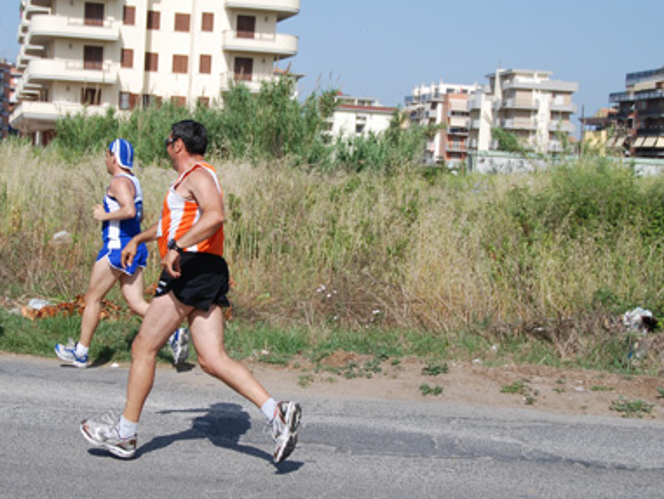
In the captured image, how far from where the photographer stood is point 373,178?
13.8 m

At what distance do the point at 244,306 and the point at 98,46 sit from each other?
56.9 meters

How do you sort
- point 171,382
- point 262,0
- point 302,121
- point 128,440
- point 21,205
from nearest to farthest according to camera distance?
point 128,440
point 171,382
point 21,205
point 302,121
point 262,0

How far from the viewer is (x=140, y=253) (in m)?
8.30

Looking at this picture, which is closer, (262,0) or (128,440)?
(128,440)

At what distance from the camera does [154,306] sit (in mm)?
5571

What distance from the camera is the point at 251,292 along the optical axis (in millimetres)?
11075

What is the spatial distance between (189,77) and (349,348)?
6038 cm

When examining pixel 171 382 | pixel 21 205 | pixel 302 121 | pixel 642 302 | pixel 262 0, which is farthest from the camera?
pixel 262 0

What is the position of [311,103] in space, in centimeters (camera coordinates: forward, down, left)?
(1956, -318, 46)

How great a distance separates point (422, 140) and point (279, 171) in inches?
291

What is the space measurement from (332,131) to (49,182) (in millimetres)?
8438

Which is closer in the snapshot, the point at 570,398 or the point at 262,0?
the point at 570,398

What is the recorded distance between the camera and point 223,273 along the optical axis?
18.4 ft

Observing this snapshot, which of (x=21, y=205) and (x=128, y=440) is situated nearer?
(x=128, y=440)

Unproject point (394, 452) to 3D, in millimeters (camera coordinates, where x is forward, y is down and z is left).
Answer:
(6090, 1368, -420)

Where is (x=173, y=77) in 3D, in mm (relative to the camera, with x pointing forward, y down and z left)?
(67016, -12981, 11988)

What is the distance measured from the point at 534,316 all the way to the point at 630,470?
4.04 meters

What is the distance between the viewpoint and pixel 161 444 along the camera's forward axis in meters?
5.94

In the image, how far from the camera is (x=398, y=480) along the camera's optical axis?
18.1ft

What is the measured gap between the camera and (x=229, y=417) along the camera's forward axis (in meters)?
6.73

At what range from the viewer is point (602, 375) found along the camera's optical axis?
8510mm

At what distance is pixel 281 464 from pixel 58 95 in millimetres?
60658
